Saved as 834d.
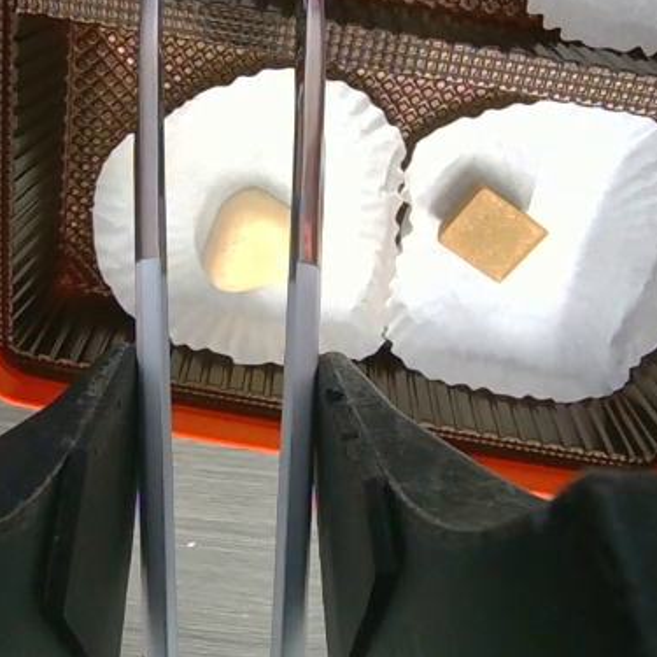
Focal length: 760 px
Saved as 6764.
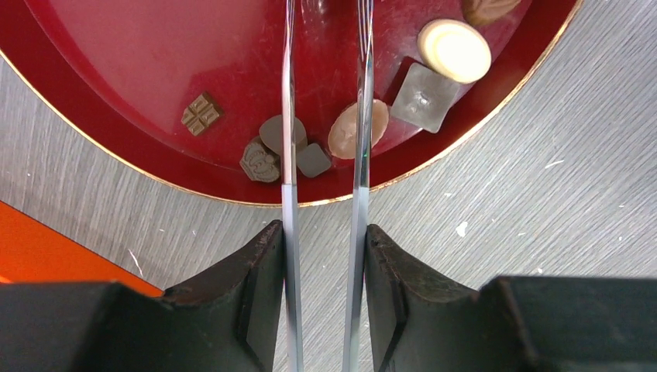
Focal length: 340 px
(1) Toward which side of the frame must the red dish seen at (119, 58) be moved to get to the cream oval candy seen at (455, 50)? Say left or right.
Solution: Right.
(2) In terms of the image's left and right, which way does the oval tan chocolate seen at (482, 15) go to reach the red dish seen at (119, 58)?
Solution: Left.
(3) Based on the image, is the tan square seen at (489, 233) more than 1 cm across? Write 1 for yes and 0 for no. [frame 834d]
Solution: 1
